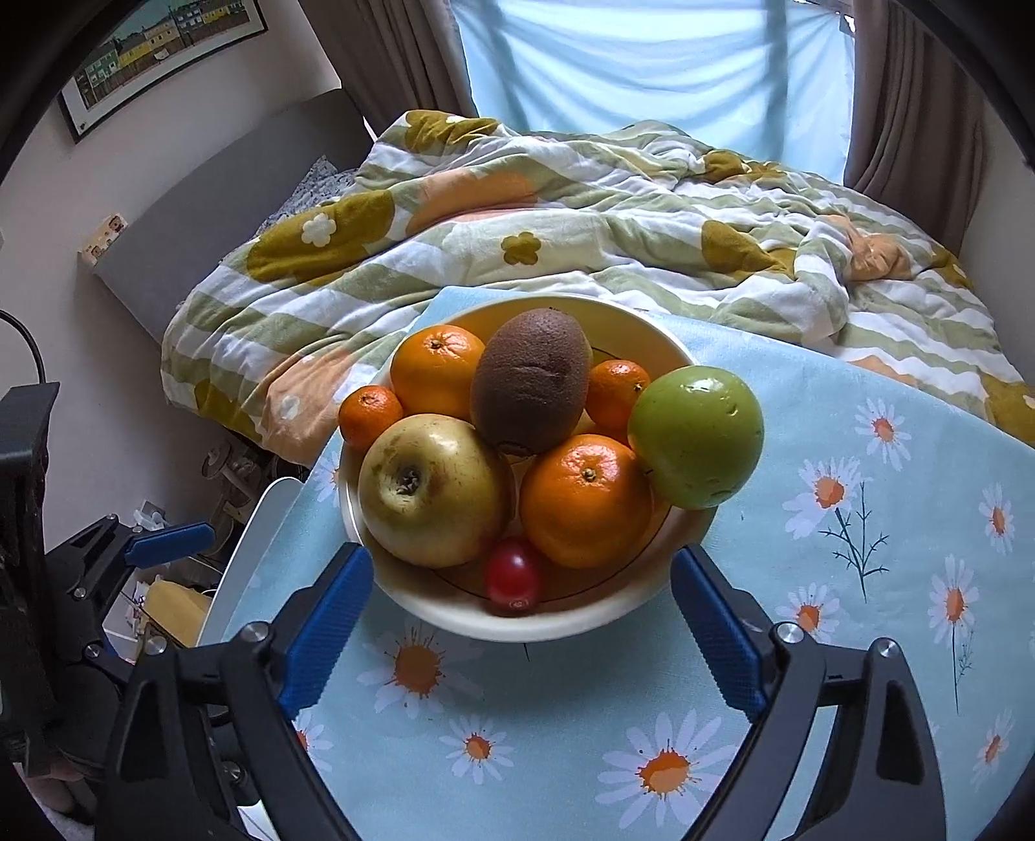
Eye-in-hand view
closest to lens, the grey headboard or the kiwi:
the kiwi
width of the kiwi:
0.05m
